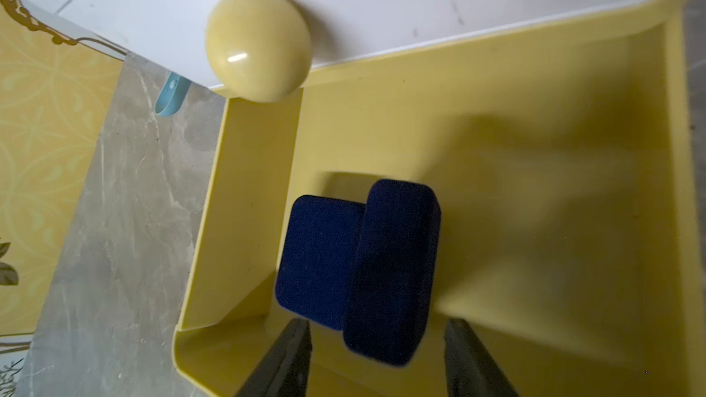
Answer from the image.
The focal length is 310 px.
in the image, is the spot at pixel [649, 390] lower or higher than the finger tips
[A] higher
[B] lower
[B] lower
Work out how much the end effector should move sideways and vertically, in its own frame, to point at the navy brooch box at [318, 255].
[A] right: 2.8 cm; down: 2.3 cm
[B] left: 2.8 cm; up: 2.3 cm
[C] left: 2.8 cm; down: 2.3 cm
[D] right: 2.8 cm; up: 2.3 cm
[C] left: 2.8 cm; down: 2.3 cm
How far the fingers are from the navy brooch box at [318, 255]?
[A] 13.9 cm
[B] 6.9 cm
[B] 6.9 cm
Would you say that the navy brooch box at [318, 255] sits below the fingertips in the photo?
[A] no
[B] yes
[A] no
